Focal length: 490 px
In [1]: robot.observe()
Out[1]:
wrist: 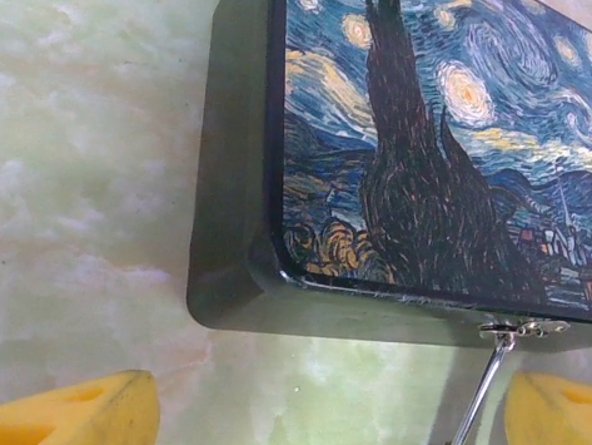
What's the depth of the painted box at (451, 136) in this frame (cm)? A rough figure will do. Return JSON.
{"estimate_cm": 18}
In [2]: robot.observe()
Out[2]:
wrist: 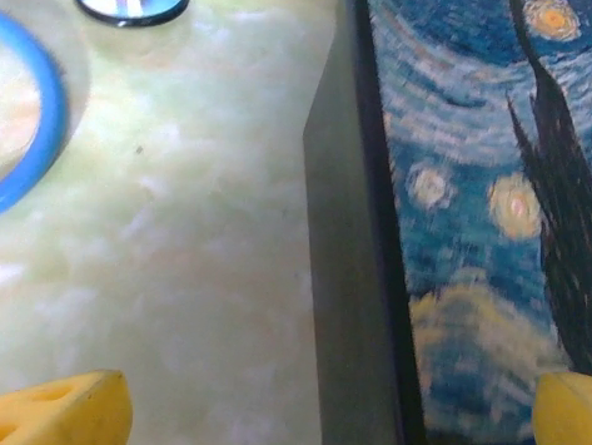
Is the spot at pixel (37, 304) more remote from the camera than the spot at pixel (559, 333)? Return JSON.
{"estimate": true}
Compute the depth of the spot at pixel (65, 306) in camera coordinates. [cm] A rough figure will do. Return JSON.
{"estimate_cm": 17}
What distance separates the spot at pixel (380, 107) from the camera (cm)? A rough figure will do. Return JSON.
{"estimate_cm": 12}
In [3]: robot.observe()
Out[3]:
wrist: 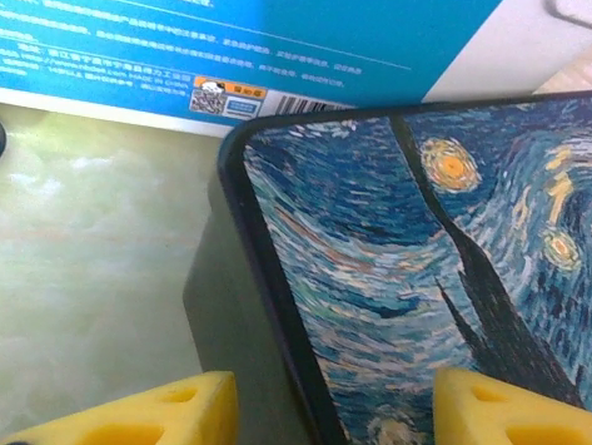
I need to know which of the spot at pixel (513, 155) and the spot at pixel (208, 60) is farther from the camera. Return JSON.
{"estimate": "spot at pixel (208, 60)"}
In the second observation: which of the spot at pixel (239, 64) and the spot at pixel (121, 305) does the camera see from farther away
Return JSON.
{"estimate": "spot at pixel (239, 64)"}
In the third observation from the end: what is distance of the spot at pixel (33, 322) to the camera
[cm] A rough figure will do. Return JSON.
{"estimate_cm": 18}
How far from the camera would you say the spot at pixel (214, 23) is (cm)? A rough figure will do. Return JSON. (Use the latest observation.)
{"estimate_cm": 15}
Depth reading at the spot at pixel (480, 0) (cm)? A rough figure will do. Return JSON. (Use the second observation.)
{"estimate_cm": 13}
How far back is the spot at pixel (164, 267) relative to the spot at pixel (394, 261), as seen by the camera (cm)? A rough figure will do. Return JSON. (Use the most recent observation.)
{"estimate_cm": 7}
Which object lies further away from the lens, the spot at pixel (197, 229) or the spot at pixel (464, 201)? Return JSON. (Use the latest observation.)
{"estimate": "spot at pixel (197, 229)"}
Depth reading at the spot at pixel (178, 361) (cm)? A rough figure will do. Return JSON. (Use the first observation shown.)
{"estimate_cm": 20}
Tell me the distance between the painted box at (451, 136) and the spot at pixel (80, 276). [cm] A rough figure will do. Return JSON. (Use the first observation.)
{"estimate_cm": 15}
